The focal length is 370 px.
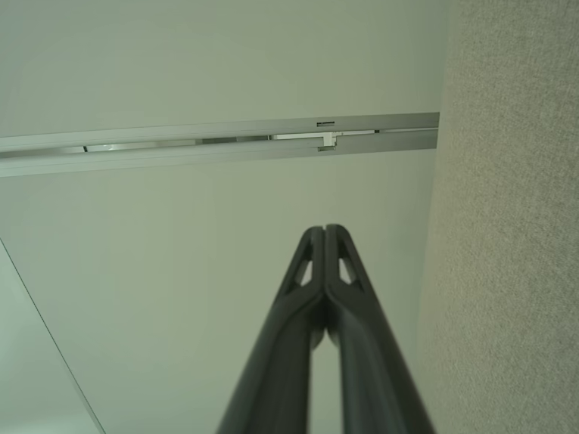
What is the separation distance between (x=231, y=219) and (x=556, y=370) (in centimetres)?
59.0

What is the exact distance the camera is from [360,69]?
593mm

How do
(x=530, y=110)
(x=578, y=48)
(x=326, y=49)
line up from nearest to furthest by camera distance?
(x=578, y=48), (x=530, y=110), (x=326, y=49)

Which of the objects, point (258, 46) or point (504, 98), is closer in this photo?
point (504, 98)

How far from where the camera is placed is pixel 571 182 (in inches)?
7.00

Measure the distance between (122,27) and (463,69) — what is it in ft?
1.684

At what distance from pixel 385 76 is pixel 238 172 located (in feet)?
0.988

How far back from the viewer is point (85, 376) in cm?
92.8

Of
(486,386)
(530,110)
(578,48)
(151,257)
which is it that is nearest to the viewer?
(578,48)

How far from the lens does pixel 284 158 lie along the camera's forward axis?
0.664 m

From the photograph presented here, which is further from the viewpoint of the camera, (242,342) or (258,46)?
(242,342)

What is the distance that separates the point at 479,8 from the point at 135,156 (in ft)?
1.862

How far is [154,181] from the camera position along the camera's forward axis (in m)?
0.686

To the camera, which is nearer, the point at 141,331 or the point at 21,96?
the point at 21,96

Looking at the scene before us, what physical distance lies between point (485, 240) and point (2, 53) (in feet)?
2.415

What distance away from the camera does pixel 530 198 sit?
21.2cm

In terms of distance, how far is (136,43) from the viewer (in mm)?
583

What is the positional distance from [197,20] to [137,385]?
0.829m

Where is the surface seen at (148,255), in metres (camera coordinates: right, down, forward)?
(-0.276, 0.077, 0.759)

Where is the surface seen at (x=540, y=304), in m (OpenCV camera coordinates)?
(0.148, 0.052, 0.209)

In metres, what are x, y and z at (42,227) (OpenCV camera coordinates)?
(-0.468, 0.019, 0.734)

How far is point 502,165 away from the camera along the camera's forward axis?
0.790 feet

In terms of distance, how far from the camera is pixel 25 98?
629 millimetres
